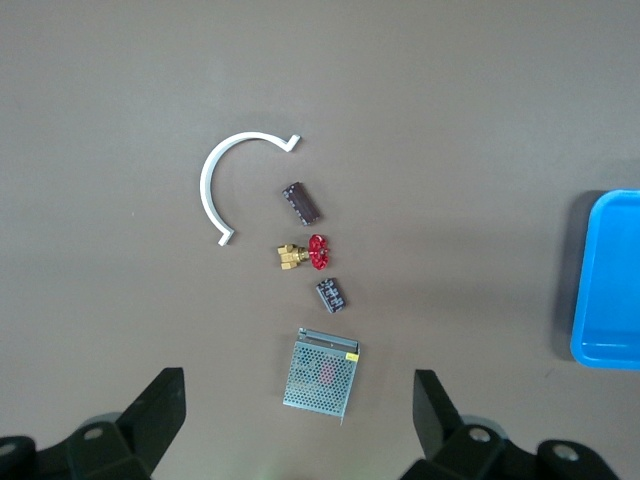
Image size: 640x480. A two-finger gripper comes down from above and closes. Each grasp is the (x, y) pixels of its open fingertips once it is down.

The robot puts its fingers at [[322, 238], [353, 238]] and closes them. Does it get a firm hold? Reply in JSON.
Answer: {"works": false, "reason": "finger_hits_object"}

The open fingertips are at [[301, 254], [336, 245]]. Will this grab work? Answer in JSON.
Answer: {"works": true}

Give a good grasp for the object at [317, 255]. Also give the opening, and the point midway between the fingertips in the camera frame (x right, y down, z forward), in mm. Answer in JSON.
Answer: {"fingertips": [[312, 227], [323, 272]], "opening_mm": 70, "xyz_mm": [-8, 9, 583]}

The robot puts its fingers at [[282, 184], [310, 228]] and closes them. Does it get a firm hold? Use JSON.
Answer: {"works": true}

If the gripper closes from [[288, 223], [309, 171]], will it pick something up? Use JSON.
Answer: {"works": true}

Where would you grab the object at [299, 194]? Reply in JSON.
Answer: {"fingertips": [[290, 211], [315, 194]]}

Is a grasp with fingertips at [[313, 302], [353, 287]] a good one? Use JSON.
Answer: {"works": true}

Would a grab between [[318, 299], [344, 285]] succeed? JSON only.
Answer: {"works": true}

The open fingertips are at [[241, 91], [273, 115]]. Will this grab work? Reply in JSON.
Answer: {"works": false, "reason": "misses"}

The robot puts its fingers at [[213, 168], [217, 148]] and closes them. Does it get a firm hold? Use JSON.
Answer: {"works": false, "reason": "too_narrow"}

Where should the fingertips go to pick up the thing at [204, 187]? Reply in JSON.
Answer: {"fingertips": [[207, 152], [224, 164]]}

